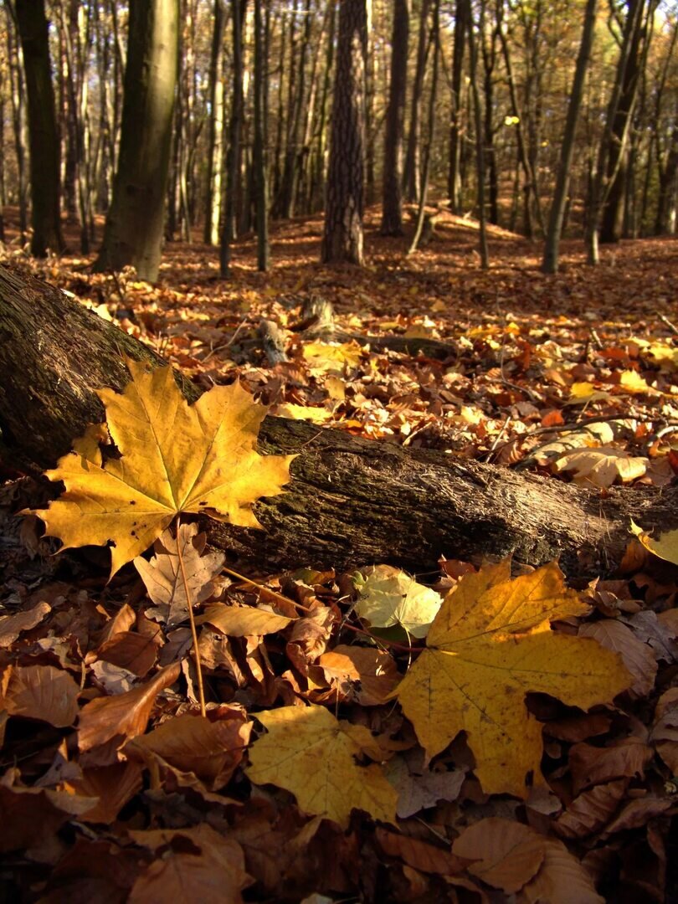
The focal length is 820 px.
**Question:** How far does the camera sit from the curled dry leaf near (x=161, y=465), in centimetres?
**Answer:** Roughly 46.9 centimetres.

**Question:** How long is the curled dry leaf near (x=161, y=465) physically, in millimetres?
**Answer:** 145 millimetres, roughly.

